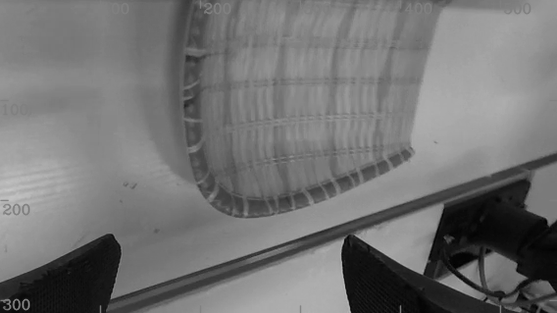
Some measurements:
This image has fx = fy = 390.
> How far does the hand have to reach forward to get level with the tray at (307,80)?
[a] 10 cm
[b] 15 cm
[b]
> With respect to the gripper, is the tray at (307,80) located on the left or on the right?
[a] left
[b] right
[b]
